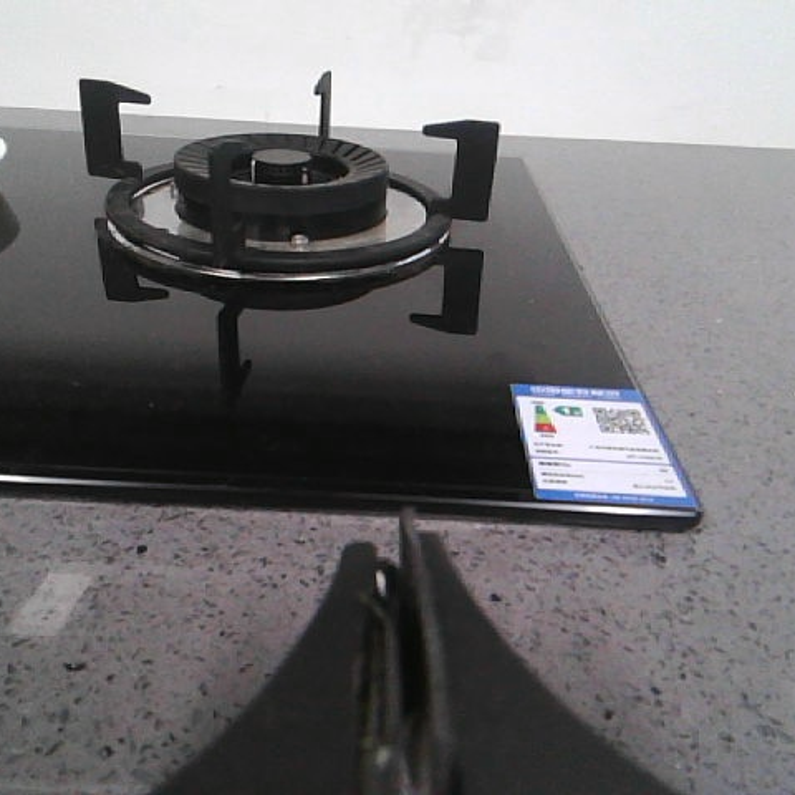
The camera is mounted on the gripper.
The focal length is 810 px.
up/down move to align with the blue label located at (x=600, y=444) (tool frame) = Down by 4 cm
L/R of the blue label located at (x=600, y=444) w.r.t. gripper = Right
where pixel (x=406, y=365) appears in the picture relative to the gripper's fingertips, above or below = Above
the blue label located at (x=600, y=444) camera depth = 26 cm
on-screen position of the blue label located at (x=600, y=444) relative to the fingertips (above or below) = Above
